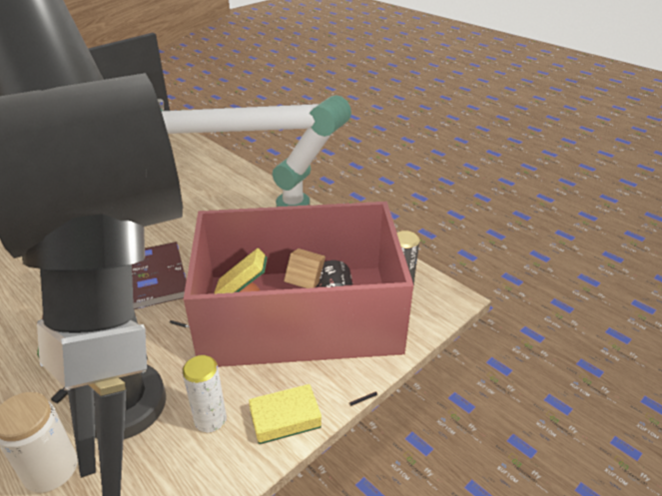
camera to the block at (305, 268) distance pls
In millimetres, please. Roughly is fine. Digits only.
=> 1046
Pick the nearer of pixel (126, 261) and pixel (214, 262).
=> pixel (126, 261)
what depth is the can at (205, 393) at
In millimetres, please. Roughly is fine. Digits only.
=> 845
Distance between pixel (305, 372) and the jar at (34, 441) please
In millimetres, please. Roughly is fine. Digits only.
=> 439
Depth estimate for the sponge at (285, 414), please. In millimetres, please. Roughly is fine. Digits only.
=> 898
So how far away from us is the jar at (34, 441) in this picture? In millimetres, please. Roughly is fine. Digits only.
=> 756
